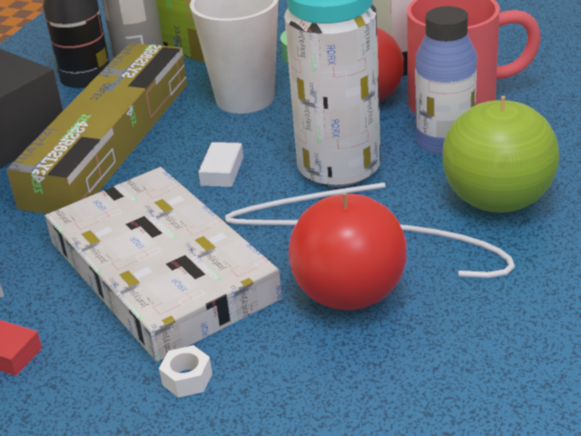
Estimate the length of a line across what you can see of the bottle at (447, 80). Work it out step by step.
True size: about 4.3 cm
Edge pixels: (416, 80), (476, 80)
Apparent size = 476 - 416 = 60 px
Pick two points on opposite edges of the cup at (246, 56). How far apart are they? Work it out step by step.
True size: about 5.6 cm
Edge pixels: (204, 56), (275, 56)
Apparent size = 275 - 204 = 71 px
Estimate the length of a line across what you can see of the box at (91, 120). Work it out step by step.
True size: about 6.1 cm
Edge pixels: (72, 101), (127, 155)
Apparent size = sqrt((127 - 72)^2 + (155 - 101)^2) = 77 px
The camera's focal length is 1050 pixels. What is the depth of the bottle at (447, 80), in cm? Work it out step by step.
Depth = focal length * true size / apparent size = 1050 * 4.3 / 60 = 75.2 cm
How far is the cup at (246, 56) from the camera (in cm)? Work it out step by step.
Depth = focal length * true size / apparent size = 1050 * 5.6 / 71 = 82.8 cm
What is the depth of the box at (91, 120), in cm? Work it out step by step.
Depth = focal length * true size / apparent size = 1050 * 6.1 / 77 = 83.2 cm
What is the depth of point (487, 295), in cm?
65.6
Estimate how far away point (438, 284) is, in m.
0.668
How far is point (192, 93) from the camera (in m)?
0.893
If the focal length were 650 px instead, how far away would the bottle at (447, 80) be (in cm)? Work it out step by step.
Depth = focal length * true size / apparent size = 650 * 4.3 / 60 = 46.6 cm
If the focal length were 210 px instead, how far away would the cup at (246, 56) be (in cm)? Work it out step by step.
Depth = focal length * true size / apparent size = 210 * 5.6 / 71 = 16.6 cm
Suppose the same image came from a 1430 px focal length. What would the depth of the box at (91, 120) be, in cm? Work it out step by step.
Depth = focal length * true size / apparent size = 1430 * 6.1 / 77 = 113.3 cm
